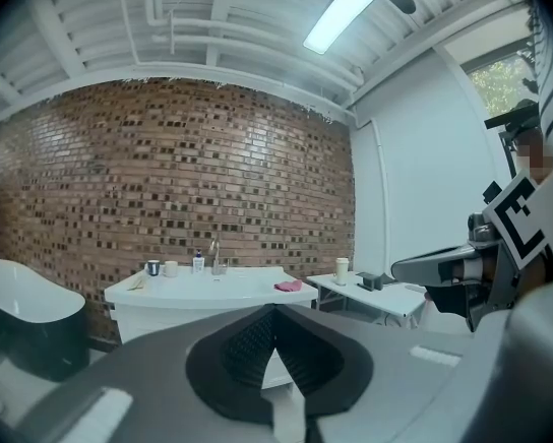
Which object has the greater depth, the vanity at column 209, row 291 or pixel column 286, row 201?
Pixel column 286, row 201 is further.
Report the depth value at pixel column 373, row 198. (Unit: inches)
Its depth is about 56 in.
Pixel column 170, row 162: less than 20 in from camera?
No.
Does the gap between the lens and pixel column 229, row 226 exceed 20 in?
Yes.
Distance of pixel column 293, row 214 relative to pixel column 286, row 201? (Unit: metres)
Close to 0.13 m.
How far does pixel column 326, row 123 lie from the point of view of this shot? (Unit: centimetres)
159 cm from the camera.
